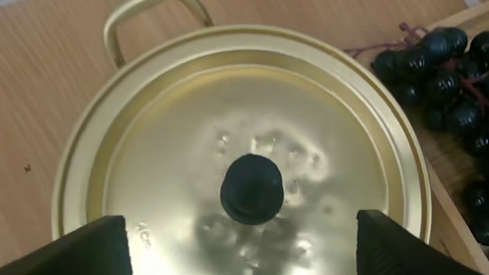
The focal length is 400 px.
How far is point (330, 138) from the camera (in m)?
0.200
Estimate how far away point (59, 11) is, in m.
0.278
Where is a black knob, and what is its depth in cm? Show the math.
Position in the image: (251, 190)
Endpoints: (242, 222), (264, 157)
Apparent span = sqrt((264 - 242)^2 + (222 - 157)^2) = 69 px
Actual span ≈ 2.8 cm
Distance = focal length * actual span / apparent span = 400 * 2.8 / 69 = 16.2 cm
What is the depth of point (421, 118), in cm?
27.8
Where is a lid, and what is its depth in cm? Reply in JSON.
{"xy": [239, 144], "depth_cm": 19.1}
